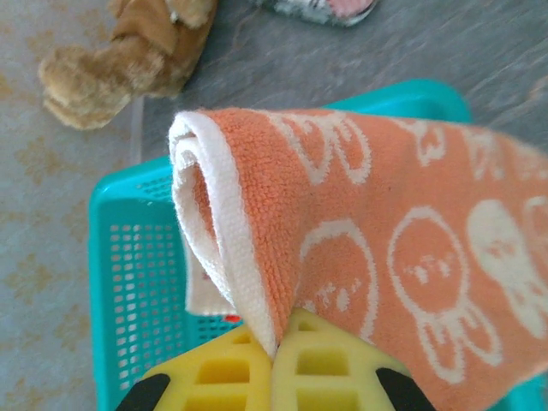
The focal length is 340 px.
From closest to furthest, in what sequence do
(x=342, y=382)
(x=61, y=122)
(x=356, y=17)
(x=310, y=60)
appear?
1. (x=342, y=382)
2. (x=356, y=17)
3. (x=310, y=60)
4. (x=61, y=122)

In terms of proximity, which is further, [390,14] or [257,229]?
[390,14]

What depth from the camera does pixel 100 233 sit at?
0.342 m

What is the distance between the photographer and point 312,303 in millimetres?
98

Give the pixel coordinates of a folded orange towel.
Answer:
[385,241]

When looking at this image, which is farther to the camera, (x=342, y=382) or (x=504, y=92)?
(x=504, y=92)

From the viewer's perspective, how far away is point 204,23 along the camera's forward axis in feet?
1.207

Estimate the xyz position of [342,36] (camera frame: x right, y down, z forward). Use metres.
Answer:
(0.080, -0.186, 0.367)

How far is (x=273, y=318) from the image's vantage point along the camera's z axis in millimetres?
74

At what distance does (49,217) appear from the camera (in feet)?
1.363

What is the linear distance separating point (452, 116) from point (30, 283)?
46.1cm

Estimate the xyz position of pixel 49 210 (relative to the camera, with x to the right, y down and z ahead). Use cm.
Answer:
(-27.5, 0.5, 41.6)

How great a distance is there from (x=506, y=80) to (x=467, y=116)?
5.15 inches

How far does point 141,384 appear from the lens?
62mm

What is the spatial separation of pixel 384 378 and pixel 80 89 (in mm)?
344

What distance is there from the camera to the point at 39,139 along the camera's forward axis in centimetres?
41.0

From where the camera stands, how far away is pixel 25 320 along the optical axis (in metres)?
0.384

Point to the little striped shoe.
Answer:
(321, 8)

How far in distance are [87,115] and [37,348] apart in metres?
0.282
